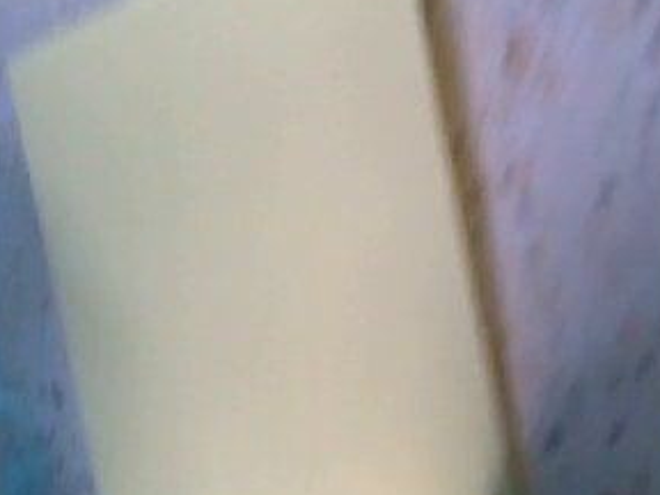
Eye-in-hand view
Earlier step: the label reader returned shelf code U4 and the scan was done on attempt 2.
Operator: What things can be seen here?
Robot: A plain pale yellow, flat-faced object with a brown edge and a blurry speckled surface behind it.
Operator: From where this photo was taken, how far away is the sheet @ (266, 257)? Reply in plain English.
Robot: That's 4.7 inches.
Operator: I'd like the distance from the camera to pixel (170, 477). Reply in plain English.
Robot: The depth is 5.9 inches.
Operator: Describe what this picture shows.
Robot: A blurry close view of a plain, pale yellow rectangular object with a brown strip along its right side, against a pale purplish surface with darker specks.
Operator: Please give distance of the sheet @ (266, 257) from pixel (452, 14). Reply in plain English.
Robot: Straight line: 1.7 inches.
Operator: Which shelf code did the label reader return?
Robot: Shelf code U4
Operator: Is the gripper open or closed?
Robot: I can't tell, because no gripper fingers are clearly visible in the photo.
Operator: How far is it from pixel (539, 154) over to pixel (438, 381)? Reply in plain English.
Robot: Around 1.1 inches.
